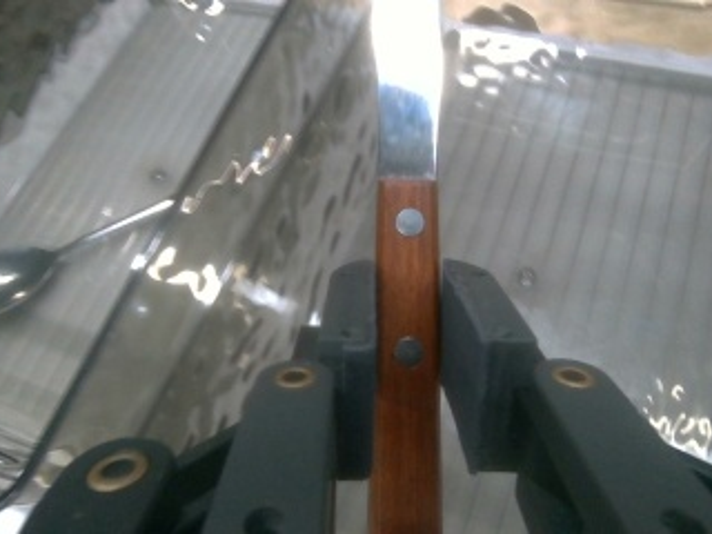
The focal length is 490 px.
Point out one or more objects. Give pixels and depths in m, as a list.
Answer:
- knife (406,256): 0.087 m

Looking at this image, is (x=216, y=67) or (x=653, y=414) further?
(x=216, y=67)

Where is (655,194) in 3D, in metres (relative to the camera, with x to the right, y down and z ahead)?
(0.126, -0.030, 0.200)

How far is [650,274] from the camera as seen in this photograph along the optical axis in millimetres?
186

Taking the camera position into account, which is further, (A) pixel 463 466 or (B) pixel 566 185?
(B) pixel 566 185

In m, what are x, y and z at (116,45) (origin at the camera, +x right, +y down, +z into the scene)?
(-0.141, -0.131, 0.286)

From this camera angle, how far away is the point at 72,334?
213 mm

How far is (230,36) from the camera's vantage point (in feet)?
0.91

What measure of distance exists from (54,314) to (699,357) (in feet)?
0.87

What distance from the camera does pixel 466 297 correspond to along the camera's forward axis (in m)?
0.08

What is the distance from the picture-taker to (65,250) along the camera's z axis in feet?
0.76

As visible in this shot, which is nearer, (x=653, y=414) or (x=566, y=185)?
(x=653, y=414)

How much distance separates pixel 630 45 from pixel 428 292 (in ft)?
0.69

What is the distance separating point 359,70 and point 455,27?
0.380 feet

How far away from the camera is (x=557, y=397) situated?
62 mm

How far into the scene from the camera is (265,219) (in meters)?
0.14

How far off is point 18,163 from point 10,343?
9.9 centimetres

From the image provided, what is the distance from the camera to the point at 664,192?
0.655 feet
